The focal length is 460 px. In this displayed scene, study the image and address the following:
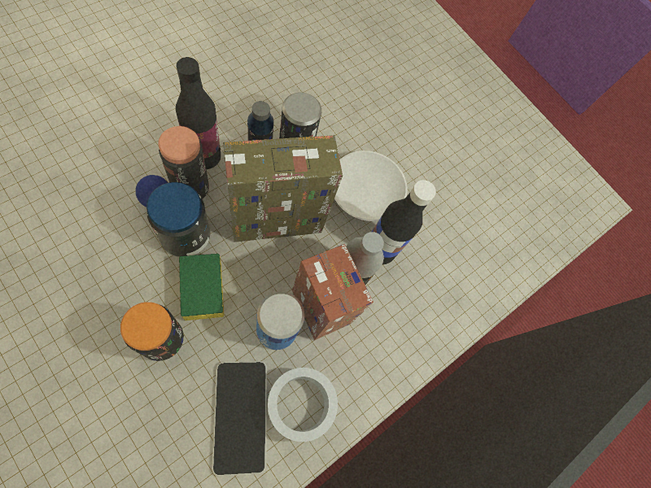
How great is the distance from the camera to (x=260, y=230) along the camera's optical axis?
0.760 meters

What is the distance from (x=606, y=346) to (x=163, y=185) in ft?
2.910

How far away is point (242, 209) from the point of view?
0.671 m

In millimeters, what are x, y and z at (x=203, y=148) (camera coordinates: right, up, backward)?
(-202, 159, -766)

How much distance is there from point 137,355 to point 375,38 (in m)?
0.787

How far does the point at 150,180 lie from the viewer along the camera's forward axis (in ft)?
2.451

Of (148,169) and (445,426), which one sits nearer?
(148,169)

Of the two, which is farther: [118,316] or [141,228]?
[141,228]

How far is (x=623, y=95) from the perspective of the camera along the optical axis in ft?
7.596

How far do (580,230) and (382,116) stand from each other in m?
0.448

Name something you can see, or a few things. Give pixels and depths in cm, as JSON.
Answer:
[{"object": "box", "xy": [281, 185], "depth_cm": 62.2}, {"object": "jar", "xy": [184, 159], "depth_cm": 67.1}, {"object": "bottle", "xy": [260, 122], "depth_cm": 77.2}]

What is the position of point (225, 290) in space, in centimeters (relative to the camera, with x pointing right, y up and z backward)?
(-16.4, -7.7, -75.9)

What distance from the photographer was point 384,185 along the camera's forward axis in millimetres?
867

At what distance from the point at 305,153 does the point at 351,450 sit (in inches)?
48.93

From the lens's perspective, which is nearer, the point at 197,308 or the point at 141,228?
the point at 197,308

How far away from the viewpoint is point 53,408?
0.663m

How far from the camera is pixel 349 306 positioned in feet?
2.019

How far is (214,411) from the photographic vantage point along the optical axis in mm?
687
